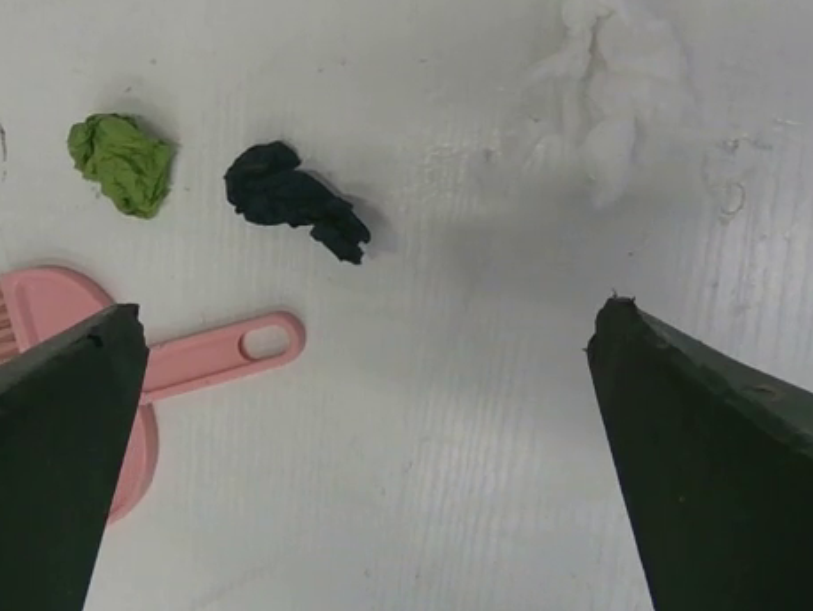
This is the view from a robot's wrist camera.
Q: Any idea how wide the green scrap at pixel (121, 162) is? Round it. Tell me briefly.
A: Something like 5 centimetres.
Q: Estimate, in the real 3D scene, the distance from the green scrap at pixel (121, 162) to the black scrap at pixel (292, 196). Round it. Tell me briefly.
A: Around 7 centimetres, point to point.
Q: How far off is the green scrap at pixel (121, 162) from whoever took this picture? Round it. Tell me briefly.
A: About 31 centimetres.
